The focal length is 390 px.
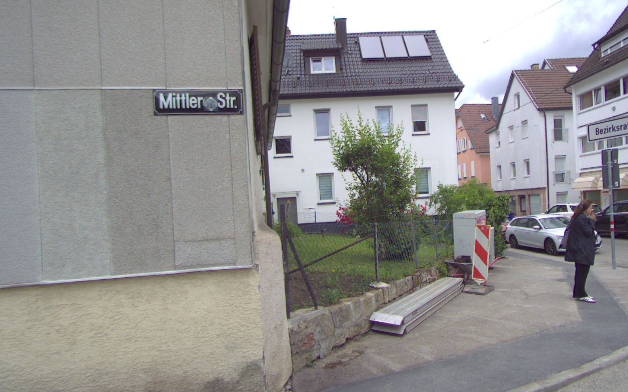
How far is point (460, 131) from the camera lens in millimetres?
46986

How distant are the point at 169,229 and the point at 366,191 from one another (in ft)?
18.2

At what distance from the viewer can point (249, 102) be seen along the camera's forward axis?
4341 mm

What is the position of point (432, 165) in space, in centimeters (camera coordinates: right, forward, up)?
(583, 1886, 143)

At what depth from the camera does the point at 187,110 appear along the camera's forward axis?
2820 millimetres

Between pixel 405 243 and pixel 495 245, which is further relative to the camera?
pixel 495 245

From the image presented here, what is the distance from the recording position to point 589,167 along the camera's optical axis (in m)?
24.5

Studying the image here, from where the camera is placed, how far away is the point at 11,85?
274 centimetres

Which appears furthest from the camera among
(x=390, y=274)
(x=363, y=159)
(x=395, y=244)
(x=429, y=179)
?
(x=429, y=179)

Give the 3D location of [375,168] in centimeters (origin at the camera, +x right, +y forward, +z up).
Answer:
(115, 724, 48)

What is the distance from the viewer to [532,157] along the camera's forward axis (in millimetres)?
31229

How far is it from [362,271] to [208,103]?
4.04m

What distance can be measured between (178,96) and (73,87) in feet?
2.22

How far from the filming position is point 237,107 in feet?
9.65

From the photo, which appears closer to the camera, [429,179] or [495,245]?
[495,245]

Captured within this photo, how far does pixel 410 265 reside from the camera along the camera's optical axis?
23.1ft

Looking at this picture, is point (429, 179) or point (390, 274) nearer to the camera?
point (390, 274)

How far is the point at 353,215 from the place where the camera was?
27.3 ft

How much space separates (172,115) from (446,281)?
226 inches

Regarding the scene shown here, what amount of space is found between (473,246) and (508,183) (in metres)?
31.9

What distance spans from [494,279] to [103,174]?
7.30 metres

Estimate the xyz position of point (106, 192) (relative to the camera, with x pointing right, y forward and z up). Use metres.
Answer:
(-1.41, 2.80, 0.02)

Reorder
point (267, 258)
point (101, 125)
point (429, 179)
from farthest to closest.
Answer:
point (429, 179), point (267, 258), point (101, 125)
